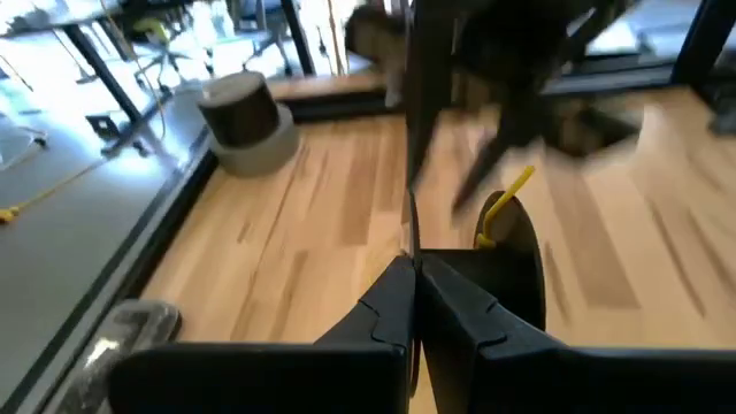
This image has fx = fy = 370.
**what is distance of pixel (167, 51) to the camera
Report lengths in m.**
3.251 metres

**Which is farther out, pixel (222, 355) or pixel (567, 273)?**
pixel (567, 273)

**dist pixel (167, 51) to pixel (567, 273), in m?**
3.795 metres

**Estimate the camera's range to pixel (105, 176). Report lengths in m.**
2.409 metres

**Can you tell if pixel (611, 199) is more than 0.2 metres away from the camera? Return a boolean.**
true

